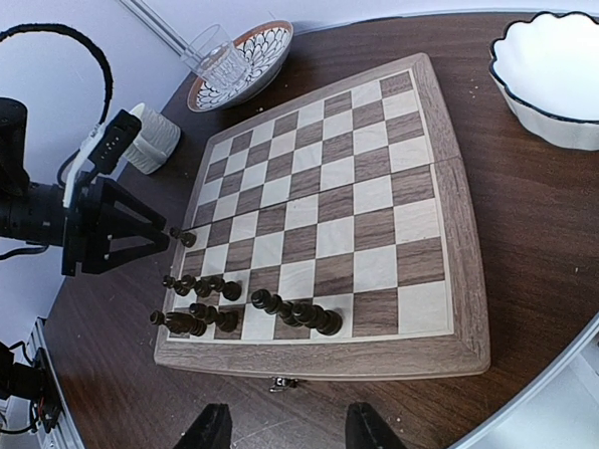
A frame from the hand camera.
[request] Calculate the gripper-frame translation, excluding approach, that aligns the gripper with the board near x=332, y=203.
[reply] Right: 0.036 m, then up: 0.007 m.
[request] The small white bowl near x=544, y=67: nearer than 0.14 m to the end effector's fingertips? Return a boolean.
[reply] False
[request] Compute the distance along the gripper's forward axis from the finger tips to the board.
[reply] 0.190 m.
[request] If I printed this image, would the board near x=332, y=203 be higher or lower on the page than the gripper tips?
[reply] Higher.
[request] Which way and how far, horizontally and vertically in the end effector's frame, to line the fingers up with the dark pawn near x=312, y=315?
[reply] Right: 0.016 m, then down: 0.034 m.
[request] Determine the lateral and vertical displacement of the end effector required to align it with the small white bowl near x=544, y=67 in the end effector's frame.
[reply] Right: 0.227 m, then up: 0.140 m.
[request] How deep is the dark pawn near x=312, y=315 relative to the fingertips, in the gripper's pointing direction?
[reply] 0.101 m.
